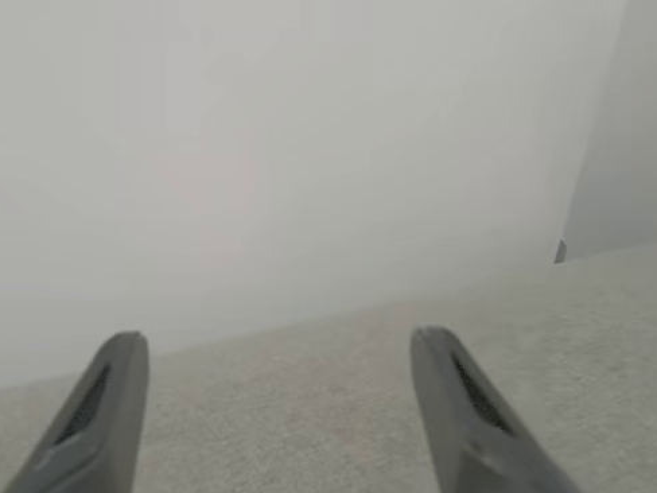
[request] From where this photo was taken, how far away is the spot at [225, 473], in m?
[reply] 0.250 m
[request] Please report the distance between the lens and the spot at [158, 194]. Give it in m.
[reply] 0.445 m
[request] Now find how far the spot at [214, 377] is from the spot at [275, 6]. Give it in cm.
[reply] 24.8 cm
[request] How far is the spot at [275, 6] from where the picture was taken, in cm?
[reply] 42.5 cm
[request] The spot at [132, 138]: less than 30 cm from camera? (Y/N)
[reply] N
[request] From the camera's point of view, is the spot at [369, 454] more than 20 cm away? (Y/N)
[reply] Y
